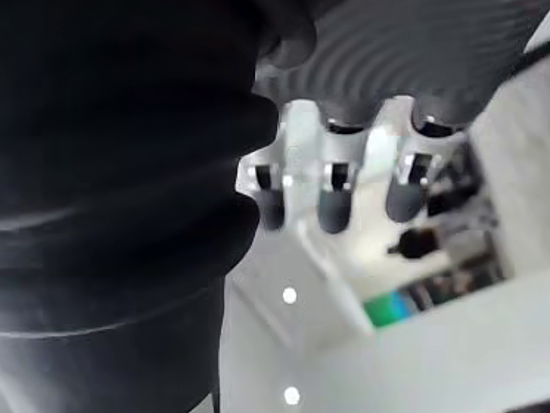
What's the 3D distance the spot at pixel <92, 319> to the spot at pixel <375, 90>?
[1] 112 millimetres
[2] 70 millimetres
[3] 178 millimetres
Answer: 2
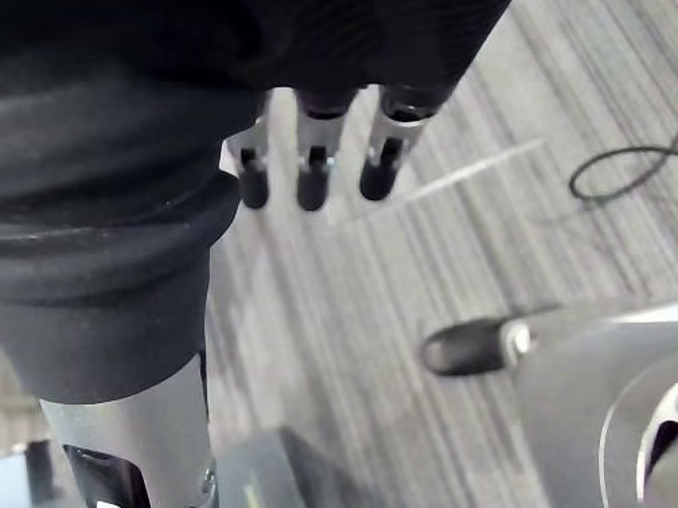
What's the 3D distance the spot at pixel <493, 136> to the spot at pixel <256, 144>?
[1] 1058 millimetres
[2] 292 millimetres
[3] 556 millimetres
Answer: 3
